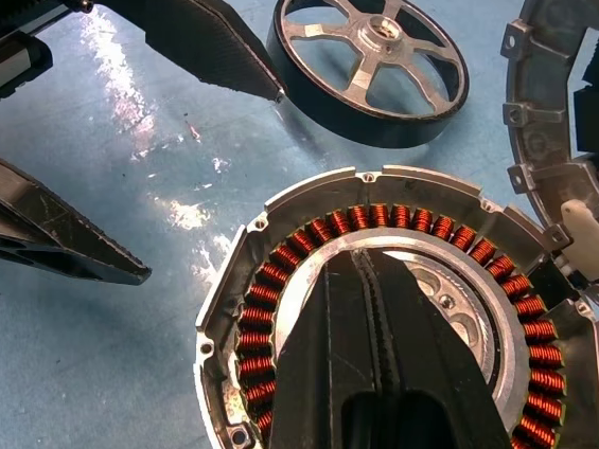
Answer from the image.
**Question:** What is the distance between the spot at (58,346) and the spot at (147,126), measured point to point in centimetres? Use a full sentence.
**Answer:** Measured point to point, the spot at (58,346) and the spot at (147,126) are 9.2cm apart.

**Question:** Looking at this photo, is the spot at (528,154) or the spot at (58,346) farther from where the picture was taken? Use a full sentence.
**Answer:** Comparing how far the spot at (528,154) and the spot at (58,346) are from the camera, the farther is the spot at (58,346).

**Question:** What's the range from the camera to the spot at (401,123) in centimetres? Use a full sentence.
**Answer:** In camera coordinates, the spot at (401,123) has a depth of 15.3cm.

